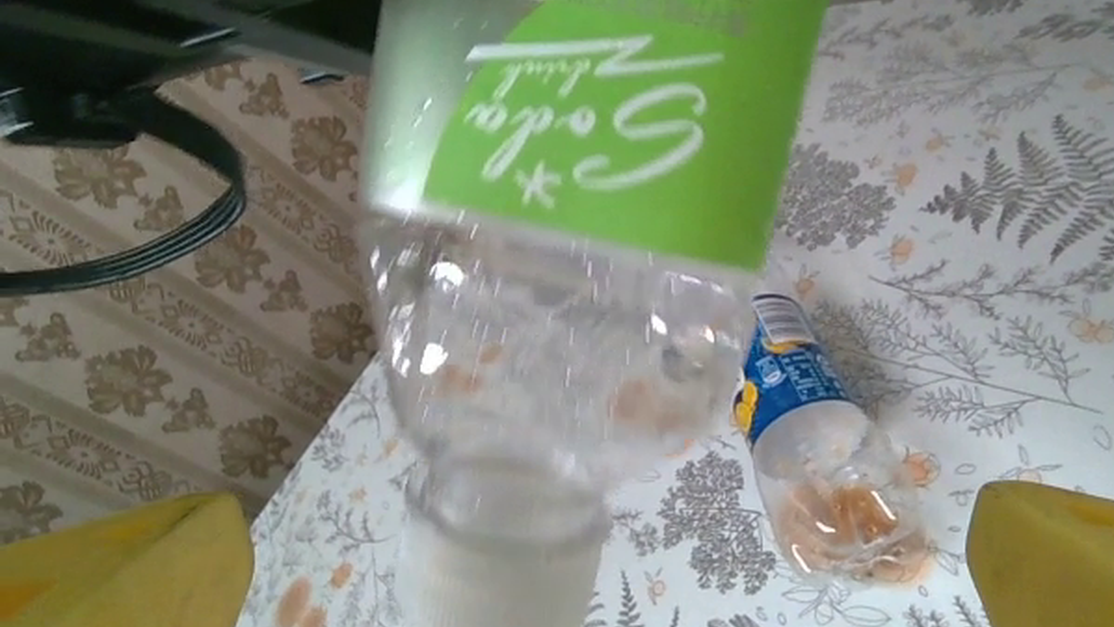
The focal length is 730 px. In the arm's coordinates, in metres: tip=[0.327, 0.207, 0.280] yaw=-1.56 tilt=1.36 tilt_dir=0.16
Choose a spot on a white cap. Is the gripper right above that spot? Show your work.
White cap: at (480, 600)
Spot straight below the gripper: (609, 521)
Gap right in the image ≈ -0.016 m
Gap up in the image ≈ -0.008 m
Image right, in the arm's axes = (cos(yaw), sin(yaw)) = (cos(-1.56), sin(-1.56)) = (0.011, -1.000)
Image up, in the arm's axes = (-sin(yaw), cos(yaw)) = (1.000, 0.011)
Move = gap right × image right + gap up × image up = -0.016 × (0.011, -1.000) + (-0.008) × (1.000, 0.011) = (-0.008, 0.016) m
Goal = tip + move = (0.327, 0.207) + (-0.008, 0.016) = (0.319, 0.223) m
Length of the move = √((-0.008)² + 0.016²) = 0.018 m
Lined up (within 0.02 m)? 0.018 < 0.02, so yes
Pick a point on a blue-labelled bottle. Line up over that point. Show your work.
Blue-labelled bottle: at (832, 477)
Spot straight below the gripper: (609, 521)
Gap right in the image ≈ -0.037 m, ignoring height (the point only appears right of the landing spot because of the viewpoint)
Gap up in the image ≈ 0.137 m
Image right, in the arm's axes = (cos(yaw), sin(yaw)) = (cos(-1.56), sin(-1.56)) = (0.011, -1.000)
Image up, in the arm's axes = (-sin(yaw), cos(yaw)) = (1.000, 0.011)
Move = gap right × image right + gap up × image up = -0.037 × (0.011, -1.000) + 0.137 × (1.000, 0.011) = (0.137, 0.039) m
Goal = tip + move = (0.327, 0.207) + (0.137, 0.039) = (0.464, 0.246) m
Length of the move = √(0.137² + 0.039²) = 0.142 m
Lined up before moving (within 0.02 m)? 0.142 ≥ 0.02, so no
